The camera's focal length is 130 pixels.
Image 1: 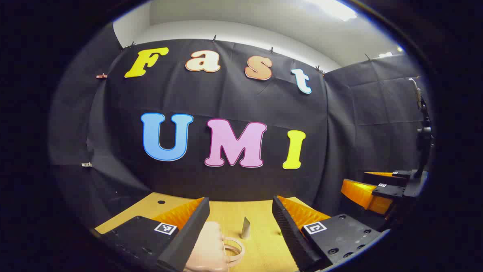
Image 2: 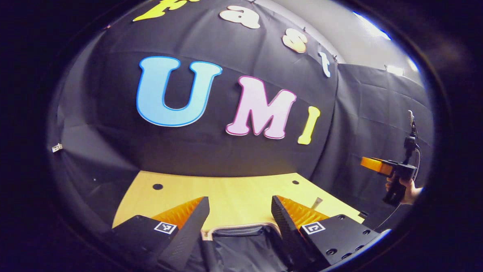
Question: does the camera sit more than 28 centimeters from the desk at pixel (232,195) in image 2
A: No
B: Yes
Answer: B

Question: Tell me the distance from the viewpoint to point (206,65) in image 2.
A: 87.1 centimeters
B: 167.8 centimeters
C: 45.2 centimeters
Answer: C

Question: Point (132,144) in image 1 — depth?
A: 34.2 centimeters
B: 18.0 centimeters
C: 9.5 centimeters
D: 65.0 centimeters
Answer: D

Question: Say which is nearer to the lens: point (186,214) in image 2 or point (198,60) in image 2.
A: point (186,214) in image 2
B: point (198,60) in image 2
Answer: A

